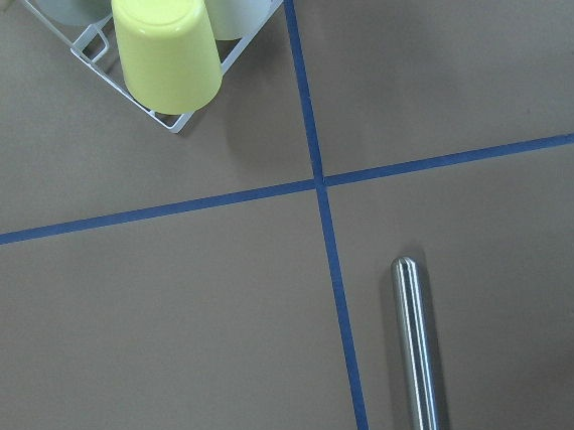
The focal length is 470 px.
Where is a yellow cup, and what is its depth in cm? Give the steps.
Pixel: (171, 64)
Edge pixels: (121, 62), (214, 43)
Span in the image = √((214 − 121)² + (62 − 43)²) = 95 px
Real span ≈ 6.7 cm
Depth = focal length × real span / span in the image = 470 × 6.7 / 95 = 33.1 cm
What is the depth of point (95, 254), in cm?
44.2
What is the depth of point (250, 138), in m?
0.446
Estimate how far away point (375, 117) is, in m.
0.443
